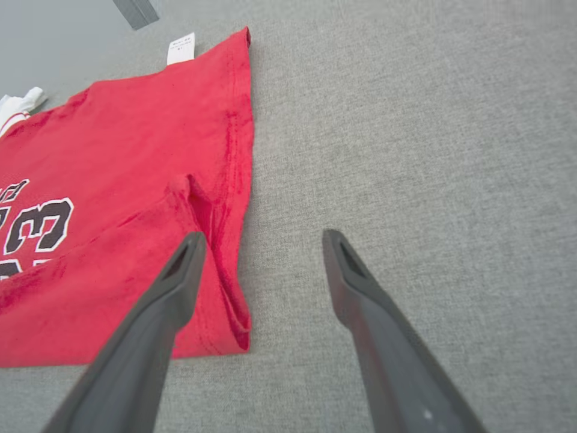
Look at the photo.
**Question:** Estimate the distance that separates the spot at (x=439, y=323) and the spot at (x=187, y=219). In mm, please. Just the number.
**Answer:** 131

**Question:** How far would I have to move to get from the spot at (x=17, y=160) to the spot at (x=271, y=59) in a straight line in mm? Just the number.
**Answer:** 274

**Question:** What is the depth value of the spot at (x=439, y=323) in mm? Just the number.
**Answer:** 132

